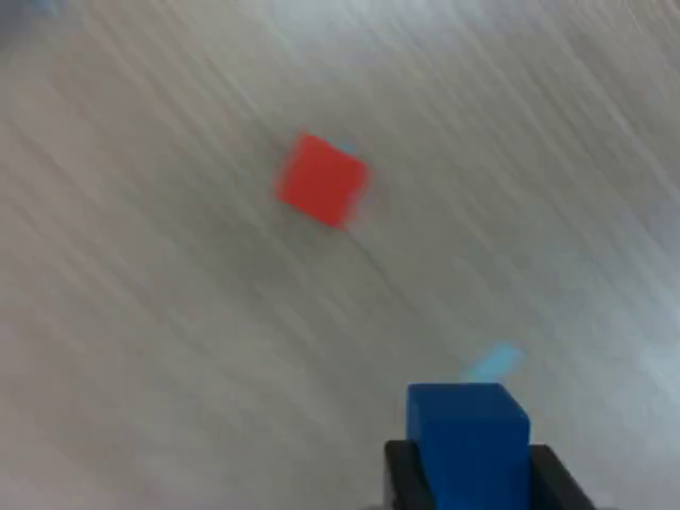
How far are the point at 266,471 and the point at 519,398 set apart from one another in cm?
10.9

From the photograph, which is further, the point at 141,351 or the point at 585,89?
the point at 141,351

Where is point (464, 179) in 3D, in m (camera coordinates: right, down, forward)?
(0.048, -0.029, 0.245)

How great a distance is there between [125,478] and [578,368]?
0.19 metres

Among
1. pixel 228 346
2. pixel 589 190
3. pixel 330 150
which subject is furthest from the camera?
pixel 228 346

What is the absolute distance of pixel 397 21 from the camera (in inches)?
9.21

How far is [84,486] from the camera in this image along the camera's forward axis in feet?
0.92

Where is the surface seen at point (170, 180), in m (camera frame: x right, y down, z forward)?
(-0.065, -0.030, 0.250)

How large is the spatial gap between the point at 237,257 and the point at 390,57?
9.5 centimetres

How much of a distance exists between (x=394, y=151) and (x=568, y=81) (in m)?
0.07

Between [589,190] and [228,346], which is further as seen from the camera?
[228,346]

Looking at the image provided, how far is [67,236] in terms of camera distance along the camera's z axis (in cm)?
25.7

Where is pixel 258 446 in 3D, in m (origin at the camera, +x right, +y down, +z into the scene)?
(-0.034, 0.080, 0.274)

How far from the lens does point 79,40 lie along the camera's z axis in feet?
0.79

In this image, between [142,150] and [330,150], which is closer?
[330,150]

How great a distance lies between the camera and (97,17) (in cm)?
23.8

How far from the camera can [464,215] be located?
0.25 m

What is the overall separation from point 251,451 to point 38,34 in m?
0.18

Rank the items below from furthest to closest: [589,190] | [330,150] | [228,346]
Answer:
[228,346], [589,190], [330,150]

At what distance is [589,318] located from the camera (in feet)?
0.83

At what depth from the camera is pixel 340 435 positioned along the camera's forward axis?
10.65 inches

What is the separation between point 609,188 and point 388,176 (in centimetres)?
8.2

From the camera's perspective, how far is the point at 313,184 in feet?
0.73
